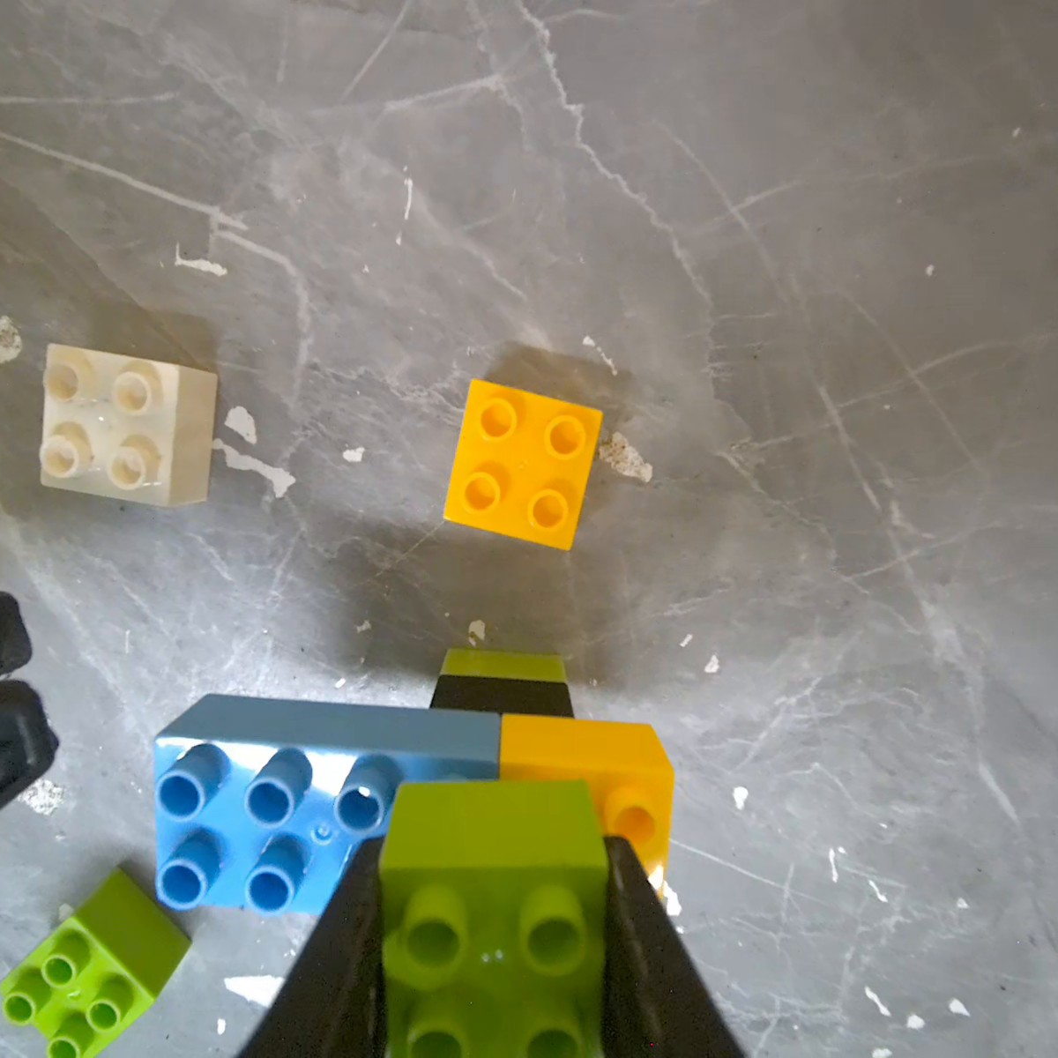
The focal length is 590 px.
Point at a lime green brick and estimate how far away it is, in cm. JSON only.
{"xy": [492, 868], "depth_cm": 7.6}
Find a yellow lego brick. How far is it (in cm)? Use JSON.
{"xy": [527, 438], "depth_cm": 13.9}
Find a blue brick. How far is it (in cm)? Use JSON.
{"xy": [274, 777], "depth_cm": 10.5}
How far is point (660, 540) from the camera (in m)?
0.160
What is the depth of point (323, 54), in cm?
14.8
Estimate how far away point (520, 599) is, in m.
0.163
